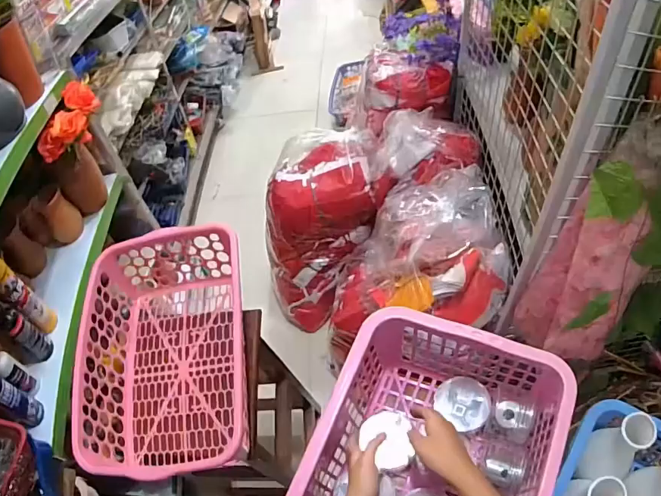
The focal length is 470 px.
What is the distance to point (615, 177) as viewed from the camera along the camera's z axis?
51.0 centimetres

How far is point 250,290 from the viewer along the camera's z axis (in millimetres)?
1896

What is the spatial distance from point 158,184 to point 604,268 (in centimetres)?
164.1

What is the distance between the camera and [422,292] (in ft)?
3.099

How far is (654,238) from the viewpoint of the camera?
53.2cm

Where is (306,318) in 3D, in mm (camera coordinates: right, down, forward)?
(-86, 240, 1584)

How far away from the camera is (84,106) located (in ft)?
3.254

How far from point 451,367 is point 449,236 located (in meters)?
0.415

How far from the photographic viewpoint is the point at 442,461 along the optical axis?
48.3 centimetres

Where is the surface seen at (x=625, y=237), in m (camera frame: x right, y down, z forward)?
(0.403, -0.019, 0.547)

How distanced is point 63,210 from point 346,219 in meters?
0.825

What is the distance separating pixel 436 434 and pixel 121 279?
2.346 feet

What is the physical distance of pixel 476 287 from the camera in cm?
98.1

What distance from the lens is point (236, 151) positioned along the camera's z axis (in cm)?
226.0

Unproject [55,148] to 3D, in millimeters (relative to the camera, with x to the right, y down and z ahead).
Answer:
(-696, -248, 992)

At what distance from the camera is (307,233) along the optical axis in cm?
141.4
